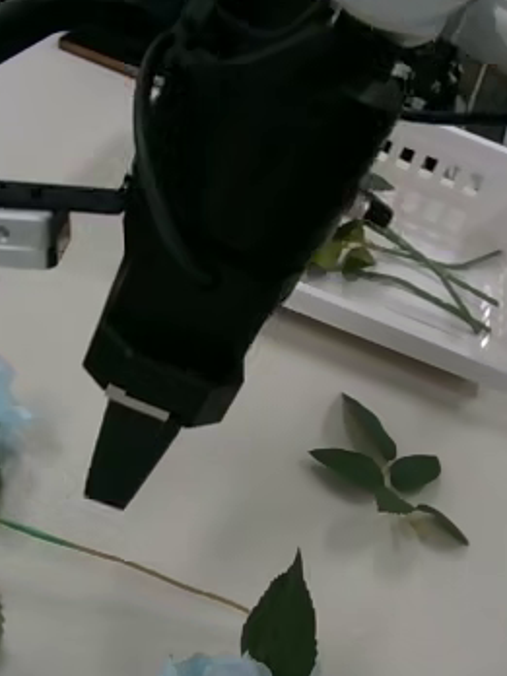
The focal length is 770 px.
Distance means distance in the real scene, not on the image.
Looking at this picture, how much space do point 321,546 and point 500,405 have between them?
0.257m

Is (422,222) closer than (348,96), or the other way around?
(348,96)

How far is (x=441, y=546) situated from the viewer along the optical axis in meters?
0.524

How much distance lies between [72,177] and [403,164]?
344mm

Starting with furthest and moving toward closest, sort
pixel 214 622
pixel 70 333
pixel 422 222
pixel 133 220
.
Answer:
pixel 422 222 → pixel 70 333 → pixel 214 622 → pixel 133 220

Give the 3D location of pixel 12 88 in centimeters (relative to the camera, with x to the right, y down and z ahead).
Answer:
(-26.3, -27.0, 85.7)

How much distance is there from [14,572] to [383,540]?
0.805ft

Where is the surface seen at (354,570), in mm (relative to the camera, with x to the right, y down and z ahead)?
(66, 152, 486)

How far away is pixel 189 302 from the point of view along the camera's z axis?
0.977 feet

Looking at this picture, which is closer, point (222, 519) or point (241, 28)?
point (241, 28)

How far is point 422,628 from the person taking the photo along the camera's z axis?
466 millimetres

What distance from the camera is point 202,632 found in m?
0.420

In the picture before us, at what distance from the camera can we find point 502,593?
0.507 m

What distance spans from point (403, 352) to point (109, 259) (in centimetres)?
26.3

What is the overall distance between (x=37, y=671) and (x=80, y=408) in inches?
7.70

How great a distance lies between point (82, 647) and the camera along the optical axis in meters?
0.391

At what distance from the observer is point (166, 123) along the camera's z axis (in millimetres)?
274

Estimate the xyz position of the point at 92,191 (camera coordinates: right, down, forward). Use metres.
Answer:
(-0.067, -0.060, 0.321)

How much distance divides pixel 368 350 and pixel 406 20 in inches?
17.61

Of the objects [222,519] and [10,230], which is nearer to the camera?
[10,230]

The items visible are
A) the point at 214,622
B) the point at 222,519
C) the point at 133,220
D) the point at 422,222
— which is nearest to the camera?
the point at 133,220

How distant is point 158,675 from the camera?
39.2 centimetres

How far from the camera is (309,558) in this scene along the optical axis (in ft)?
1.584
